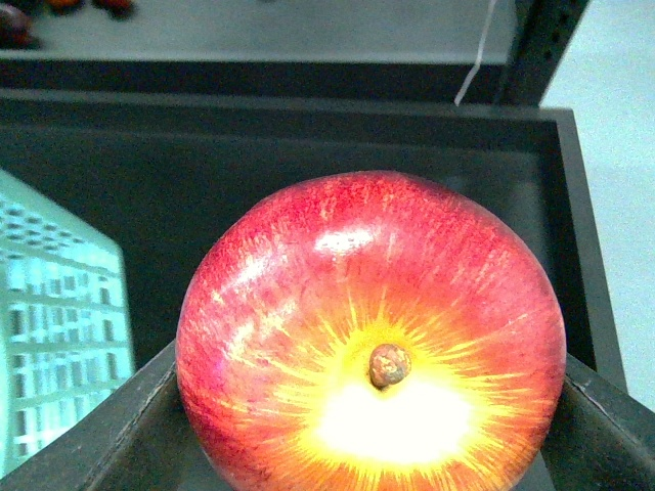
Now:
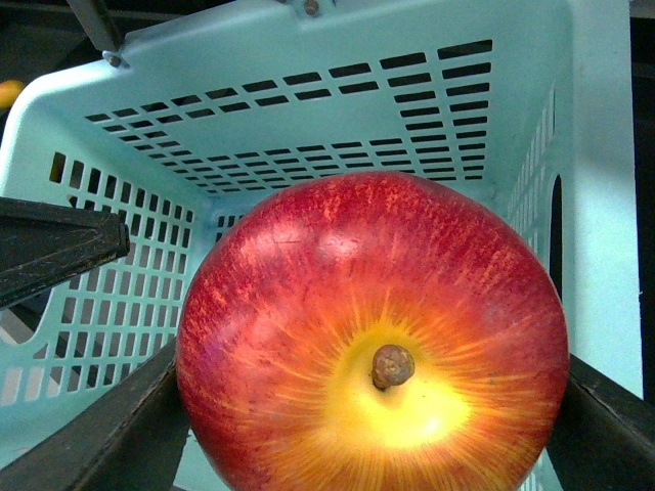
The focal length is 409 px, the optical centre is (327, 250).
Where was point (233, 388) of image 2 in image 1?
moved
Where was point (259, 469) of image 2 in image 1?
moved
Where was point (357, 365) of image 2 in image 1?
moved
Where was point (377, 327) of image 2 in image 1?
moved
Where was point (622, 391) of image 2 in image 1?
on the gripper
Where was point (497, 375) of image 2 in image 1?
moved
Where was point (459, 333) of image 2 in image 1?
moved
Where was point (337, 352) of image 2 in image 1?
moved
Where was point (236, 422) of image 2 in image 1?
moved
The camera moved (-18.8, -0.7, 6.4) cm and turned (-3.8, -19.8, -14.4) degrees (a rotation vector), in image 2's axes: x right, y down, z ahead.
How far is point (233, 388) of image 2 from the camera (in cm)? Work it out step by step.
In image 1: it moved, so can't triangulate
Depth: about 6.6 cm
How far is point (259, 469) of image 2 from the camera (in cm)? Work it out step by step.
In image 1: it moved, so can't triangulate
Depth: about 6.6 cm
